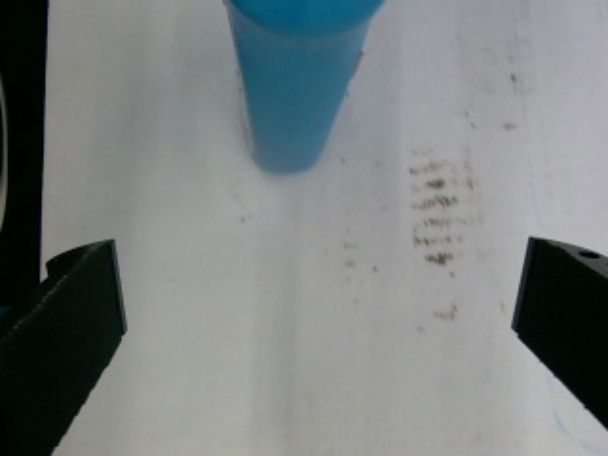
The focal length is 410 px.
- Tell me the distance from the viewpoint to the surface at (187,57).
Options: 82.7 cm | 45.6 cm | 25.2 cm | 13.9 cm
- 25.2 cm
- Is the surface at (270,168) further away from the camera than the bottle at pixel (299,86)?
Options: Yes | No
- Yes
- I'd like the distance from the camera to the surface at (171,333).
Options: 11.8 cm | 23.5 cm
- 23.5 cm
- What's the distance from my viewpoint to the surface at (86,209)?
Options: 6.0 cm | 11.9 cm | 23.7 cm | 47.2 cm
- 23.7 cm
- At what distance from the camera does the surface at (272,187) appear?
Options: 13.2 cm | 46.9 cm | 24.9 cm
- 24.9 cm
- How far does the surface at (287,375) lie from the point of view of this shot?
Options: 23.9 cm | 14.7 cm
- 23.9 cm
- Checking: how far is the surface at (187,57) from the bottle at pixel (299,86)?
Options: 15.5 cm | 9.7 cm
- 15.5 cm
